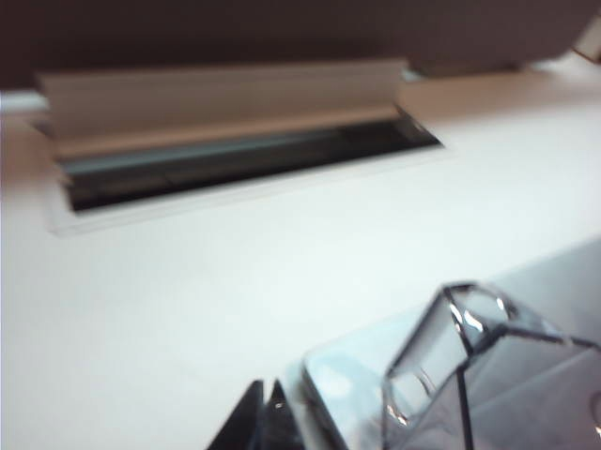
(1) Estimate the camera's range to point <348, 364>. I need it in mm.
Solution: 239 millimetres
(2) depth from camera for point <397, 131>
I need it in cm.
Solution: 48.5 centimetres
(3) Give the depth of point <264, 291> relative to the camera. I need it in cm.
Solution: 28.8 centimetres
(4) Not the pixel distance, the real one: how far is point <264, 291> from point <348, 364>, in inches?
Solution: 3.1 inches
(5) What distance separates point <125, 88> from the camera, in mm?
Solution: 349 millimetres
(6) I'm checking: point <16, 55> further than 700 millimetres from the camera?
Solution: no
